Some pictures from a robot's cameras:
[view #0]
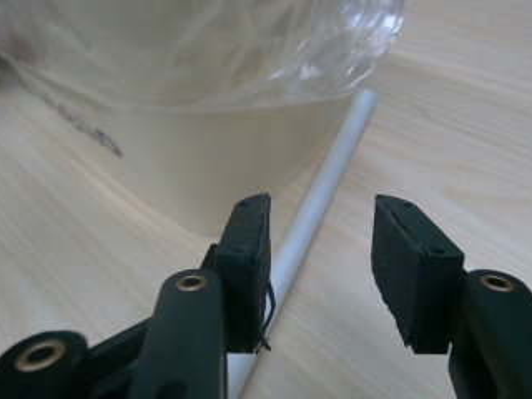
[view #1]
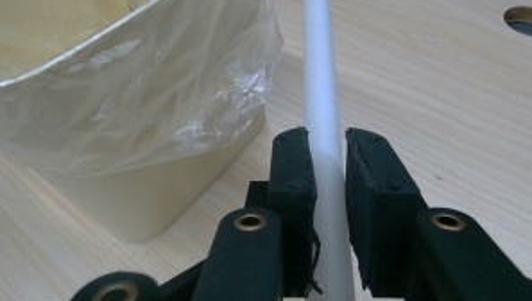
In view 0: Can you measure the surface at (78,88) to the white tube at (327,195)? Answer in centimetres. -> 12.1
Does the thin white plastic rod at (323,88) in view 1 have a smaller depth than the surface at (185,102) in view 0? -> no
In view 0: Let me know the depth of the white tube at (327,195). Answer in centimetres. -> 19.1
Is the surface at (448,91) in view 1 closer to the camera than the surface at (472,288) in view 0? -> no
